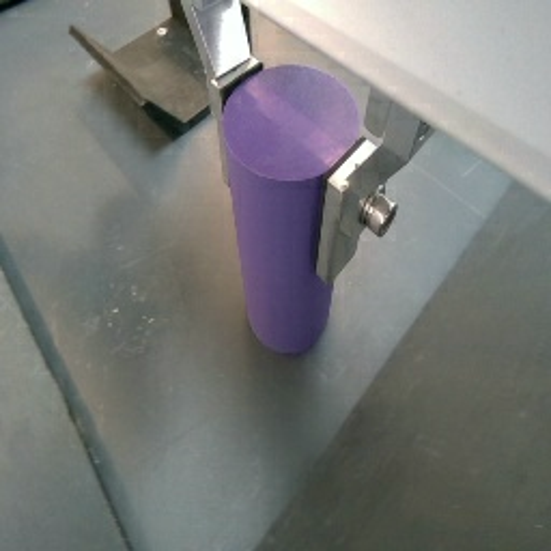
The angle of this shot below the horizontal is 56 deg.
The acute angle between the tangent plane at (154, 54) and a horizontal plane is 1 deg.
